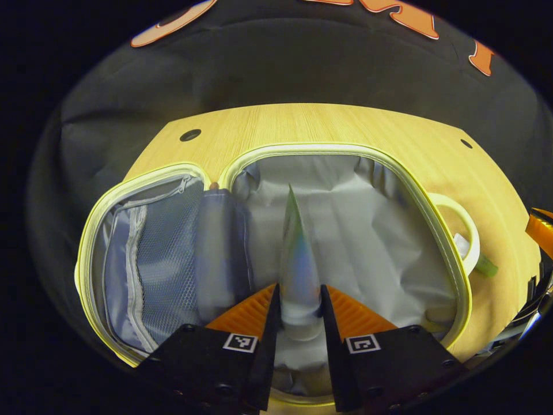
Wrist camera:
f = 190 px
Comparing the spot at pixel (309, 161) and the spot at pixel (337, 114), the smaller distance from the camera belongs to the spot at pixel (309, 161).
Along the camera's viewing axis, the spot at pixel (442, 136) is 14.5 in out.
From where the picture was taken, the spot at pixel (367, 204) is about 9.0 in away.
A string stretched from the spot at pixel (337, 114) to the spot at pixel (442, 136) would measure 14.7 in.
